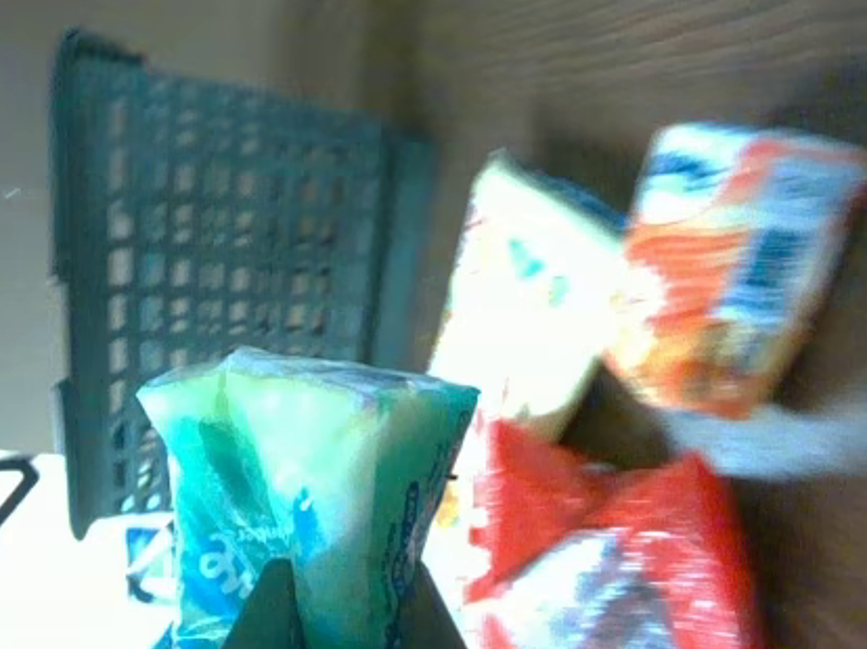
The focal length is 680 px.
The longest side of the snack bag seen at x=750, y=193 is approximately seventy-three millimetres.
Relative to the camera, the snack bag seen at x=750, y=193 sits at a depth of one hundred sixty millimetres.
